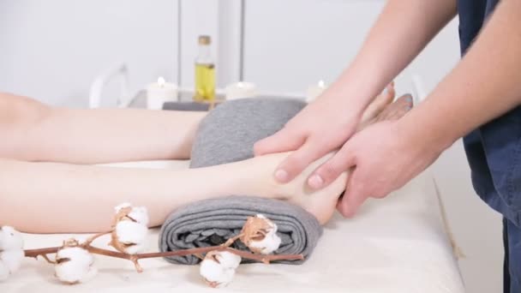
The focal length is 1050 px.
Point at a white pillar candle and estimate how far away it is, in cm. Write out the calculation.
Pixel: (160, 93)
Endpoints: (146, 103), (174, 84)
Size in the image = sqrt((174 - 146)^2 + (103 - 84)^2) = 34 px
Physical size ≈ 6.2 cm
Depth = focal length * physical size / size in the image = 1050 * 6.2 / 34 = 191.5 cm
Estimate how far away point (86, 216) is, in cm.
131.6
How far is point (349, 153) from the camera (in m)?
1.321
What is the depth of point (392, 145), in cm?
125.9
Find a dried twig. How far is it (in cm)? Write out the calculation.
Pixel: (164, 254)
Endpoints: (25, 251), (302, 256)
Size in the image = sqrt((302 - 25)^2 + (256 - 251)^2) = 277 px
Physical size ≈ 30.2 cm
Depth = focal length * physical size / size in the image = 1050 * 30.2 / 277 = 114.5 cm
